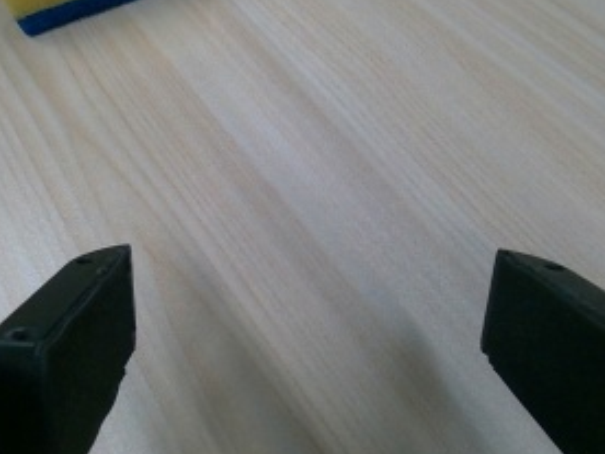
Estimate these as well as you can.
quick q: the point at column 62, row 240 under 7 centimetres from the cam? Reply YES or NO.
NO

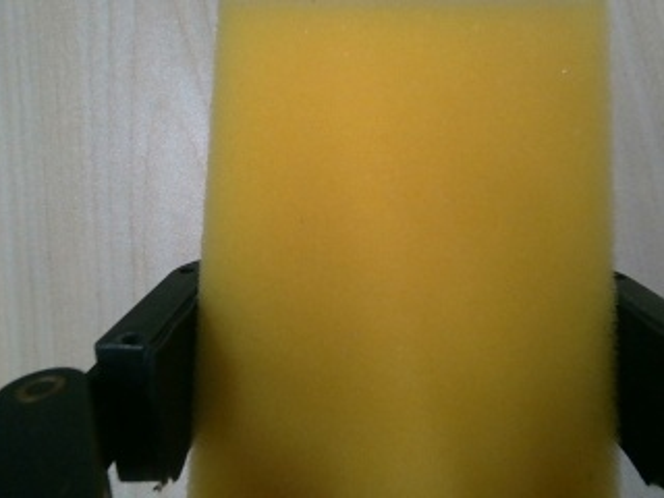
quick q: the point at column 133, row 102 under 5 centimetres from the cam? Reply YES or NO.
NO

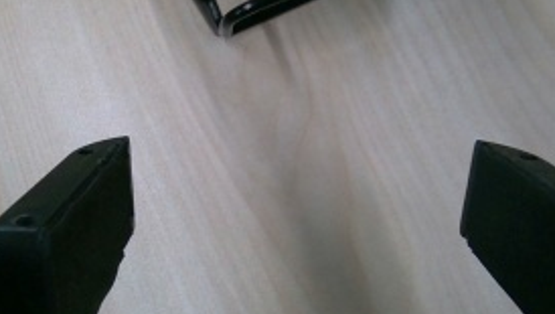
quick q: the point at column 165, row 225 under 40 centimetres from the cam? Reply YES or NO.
YES

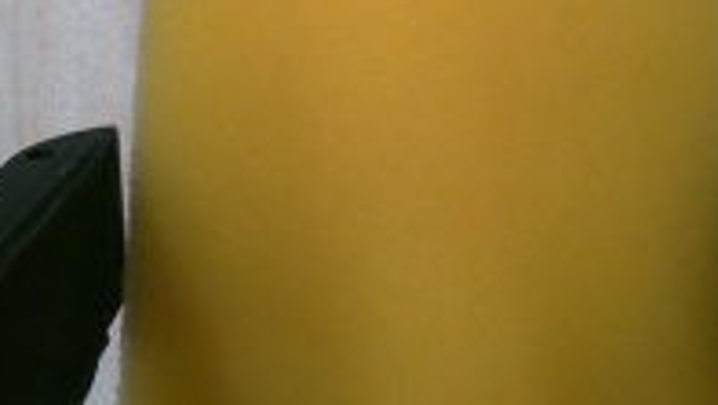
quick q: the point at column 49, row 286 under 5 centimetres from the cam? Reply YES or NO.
NO

